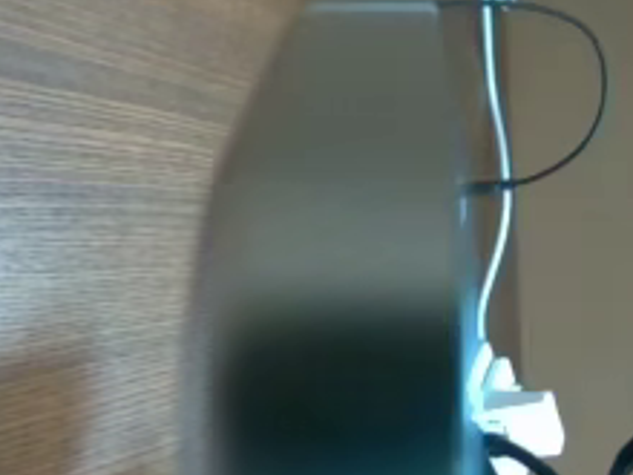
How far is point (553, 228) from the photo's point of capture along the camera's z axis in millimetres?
998

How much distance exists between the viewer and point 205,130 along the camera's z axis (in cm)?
43.3

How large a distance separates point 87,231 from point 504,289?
661mm

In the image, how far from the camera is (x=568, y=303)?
39.16 inches

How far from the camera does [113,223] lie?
370 mm

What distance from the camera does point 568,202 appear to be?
99.0cm

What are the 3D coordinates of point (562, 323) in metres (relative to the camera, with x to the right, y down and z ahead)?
(0.266, 0.092, 0.999)

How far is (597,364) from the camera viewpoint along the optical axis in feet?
3.224

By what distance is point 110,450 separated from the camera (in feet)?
1.202

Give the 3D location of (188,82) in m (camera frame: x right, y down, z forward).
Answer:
(-0.056, -0.070, 0.419)

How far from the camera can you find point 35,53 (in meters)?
0.332

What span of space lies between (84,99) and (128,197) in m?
0.044

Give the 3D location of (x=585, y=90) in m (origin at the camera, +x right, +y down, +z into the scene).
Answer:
(0.290, -0.158, 0.976)

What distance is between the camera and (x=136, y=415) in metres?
0.381
